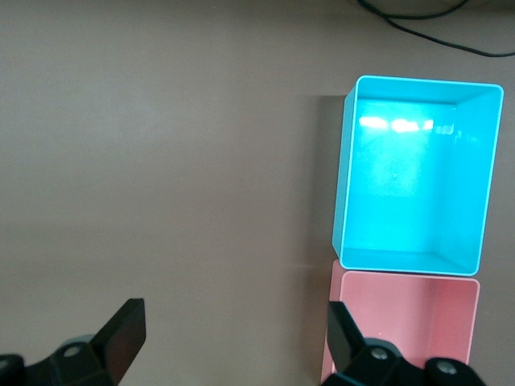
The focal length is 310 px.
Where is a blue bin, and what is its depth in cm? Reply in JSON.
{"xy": [419, 138], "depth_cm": 60.6}
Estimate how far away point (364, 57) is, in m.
0.590
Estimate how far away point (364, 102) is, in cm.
59.9
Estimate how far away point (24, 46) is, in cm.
58.6
